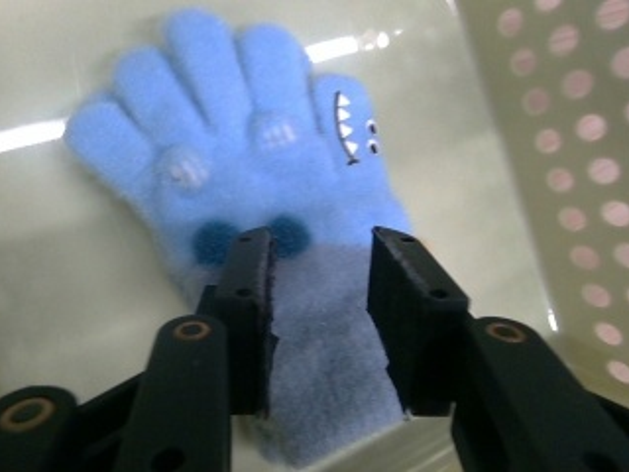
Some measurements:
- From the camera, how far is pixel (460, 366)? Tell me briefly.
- Pixel (460, 366) sits about 74 mm away.
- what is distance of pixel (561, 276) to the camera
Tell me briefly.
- I'd say 174 mm.
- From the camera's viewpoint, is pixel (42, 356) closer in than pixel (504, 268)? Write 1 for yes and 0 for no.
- 1
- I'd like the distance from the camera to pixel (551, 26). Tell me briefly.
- Close to 146 mm.
